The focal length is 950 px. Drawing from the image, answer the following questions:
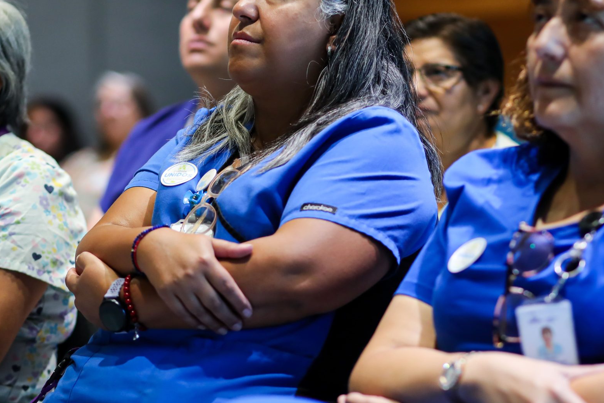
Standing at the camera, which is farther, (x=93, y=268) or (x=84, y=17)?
(x=84, y=17)

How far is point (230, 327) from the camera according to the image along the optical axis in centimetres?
158

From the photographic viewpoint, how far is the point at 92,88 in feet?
22.7

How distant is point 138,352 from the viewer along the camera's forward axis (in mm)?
1652

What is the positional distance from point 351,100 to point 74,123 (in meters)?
5.05

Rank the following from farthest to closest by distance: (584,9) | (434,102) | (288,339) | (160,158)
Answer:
(434,102)
(160,158)
(288,339)
(584,9)

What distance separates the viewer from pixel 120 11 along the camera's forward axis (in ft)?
22.9

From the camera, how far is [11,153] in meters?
2.16

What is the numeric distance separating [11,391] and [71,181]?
1.59 ft

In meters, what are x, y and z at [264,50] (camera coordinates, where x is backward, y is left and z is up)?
(-1.79, 0.07, 0.28)

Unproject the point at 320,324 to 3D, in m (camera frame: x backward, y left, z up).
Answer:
(-1.66, -0.03, -0.22)

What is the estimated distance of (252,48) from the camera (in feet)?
5.89

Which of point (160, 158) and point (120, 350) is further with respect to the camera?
point (160, 158)

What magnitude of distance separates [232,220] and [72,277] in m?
0.34

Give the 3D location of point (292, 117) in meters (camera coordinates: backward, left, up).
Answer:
(-1.88, 0.02, 0.16)

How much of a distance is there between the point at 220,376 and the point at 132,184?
1.75 ft

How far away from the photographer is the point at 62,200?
211 centimetres

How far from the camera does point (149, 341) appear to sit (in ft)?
5.49

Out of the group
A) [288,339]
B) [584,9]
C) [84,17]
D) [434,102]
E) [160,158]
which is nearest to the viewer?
[584,9]

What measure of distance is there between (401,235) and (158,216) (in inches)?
19.7

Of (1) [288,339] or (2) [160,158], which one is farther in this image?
(2) [160,158]

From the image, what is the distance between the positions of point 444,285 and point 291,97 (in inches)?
23.0

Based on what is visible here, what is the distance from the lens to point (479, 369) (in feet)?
4.10
